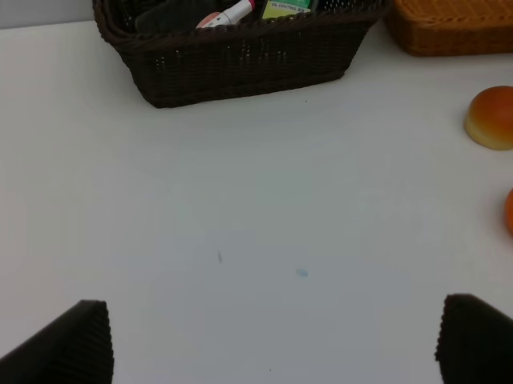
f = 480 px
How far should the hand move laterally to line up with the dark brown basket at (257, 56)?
0.4 centimeters left
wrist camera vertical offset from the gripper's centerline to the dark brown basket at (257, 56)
1.1 centimeters up
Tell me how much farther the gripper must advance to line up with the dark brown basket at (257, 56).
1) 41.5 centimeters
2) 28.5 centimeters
1
